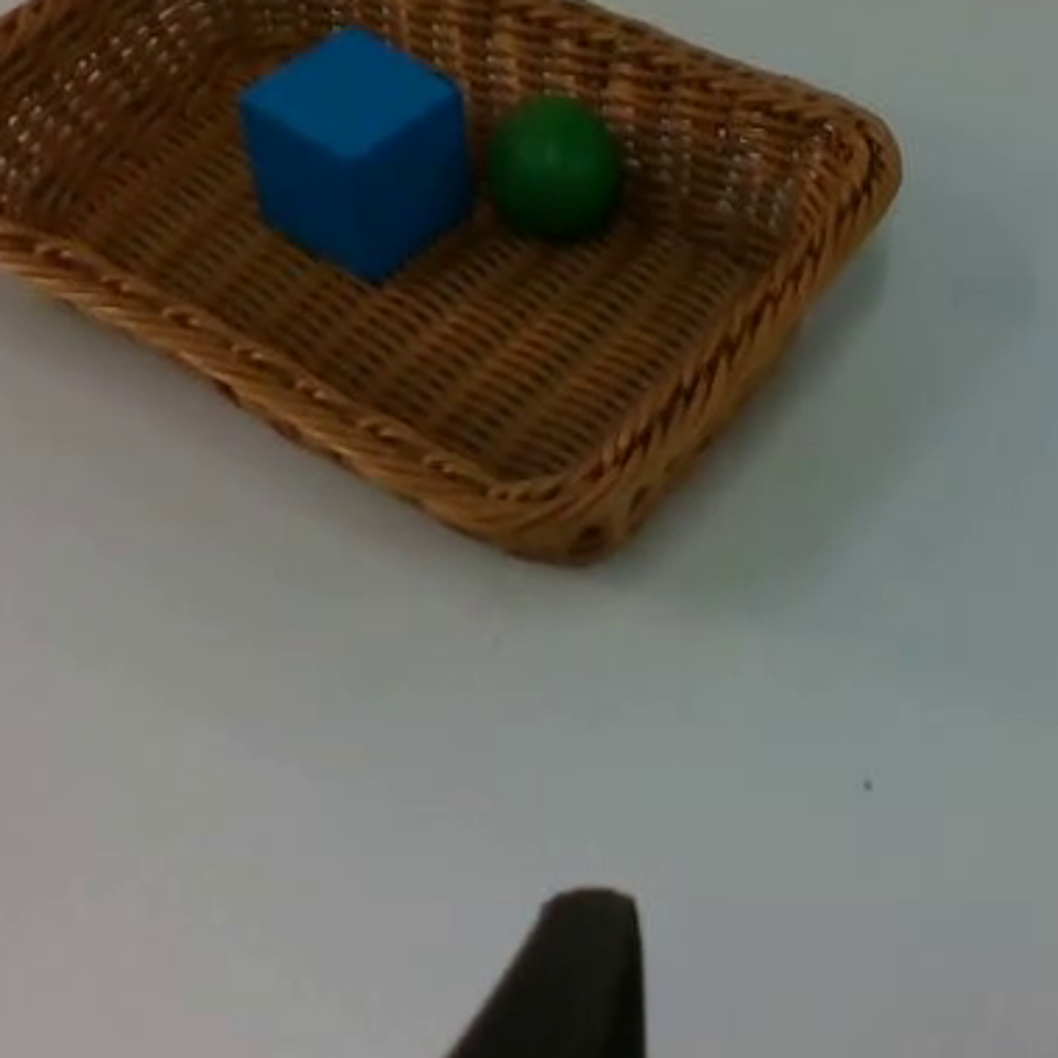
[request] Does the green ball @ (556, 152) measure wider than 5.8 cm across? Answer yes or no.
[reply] no
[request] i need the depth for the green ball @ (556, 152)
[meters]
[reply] 0.544 m
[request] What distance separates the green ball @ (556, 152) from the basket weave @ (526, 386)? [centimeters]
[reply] 7.9 cm
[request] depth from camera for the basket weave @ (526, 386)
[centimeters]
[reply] 52.8 cm
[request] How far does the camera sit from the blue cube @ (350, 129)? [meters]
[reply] 0.523 m
